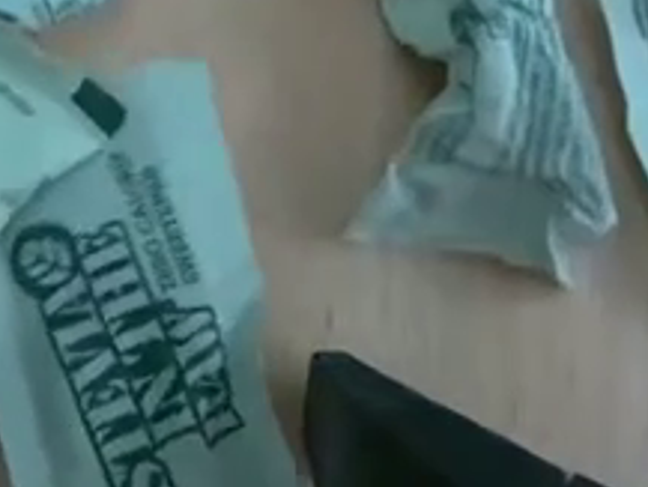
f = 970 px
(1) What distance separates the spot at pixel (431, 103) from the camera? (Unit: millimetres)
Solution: Estimated at 119mm.
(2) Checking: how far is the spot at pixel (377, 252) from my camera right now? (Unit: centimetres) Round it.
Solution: Its depth is about 12cm.
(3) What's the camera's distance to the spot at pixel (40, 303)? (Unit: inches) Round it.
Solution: Looks like 4in.
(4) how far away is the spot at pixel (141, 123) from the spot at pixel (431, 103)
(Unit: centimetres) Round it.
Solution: The distance is about 3cm.
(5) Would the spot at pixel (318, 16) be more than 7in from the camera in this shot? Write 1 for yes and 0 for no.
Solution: 0
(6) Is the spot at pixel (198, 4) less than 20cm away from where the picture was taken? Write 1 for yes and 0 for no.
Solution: 1
